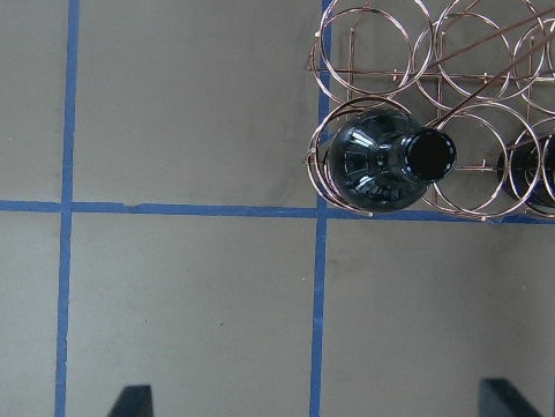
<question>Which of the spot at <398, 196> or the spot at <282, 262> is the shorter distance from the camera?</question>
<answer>The spot at <398, 196></answer>
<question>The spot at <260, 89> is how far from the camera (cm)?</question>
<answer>50.8 cm</answer>
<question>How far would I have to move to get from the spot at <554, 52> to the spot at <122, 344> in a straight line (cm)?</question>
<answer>50.3 cm</answer>
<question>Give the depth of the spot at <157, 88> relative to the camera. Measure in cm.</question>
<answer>50.6 cm</answer>
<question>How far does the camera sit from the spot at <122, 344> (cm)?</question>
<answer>51.4 cm</answer>
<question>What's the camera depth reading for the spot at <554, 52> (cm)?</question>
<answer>51.3 cm</answer>
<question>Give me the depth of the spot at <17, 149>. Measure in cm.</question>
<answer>50.6 cm</answer>
